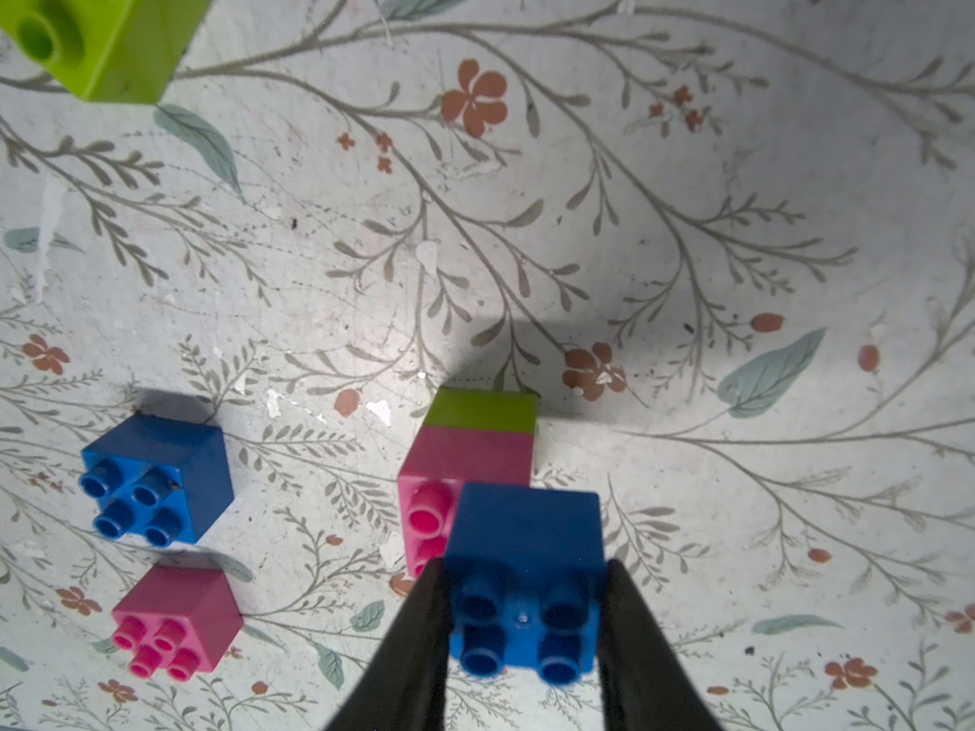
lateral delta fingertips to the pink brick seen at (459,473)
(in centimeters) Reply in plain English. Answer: Looks like 1.9 centimeters left.
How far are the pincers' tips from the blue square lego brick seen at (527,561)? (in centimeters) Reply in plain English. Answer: 1.5 centimeters in a straight line.
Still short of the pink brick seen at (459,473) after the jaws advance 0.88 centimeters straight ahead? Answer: yes
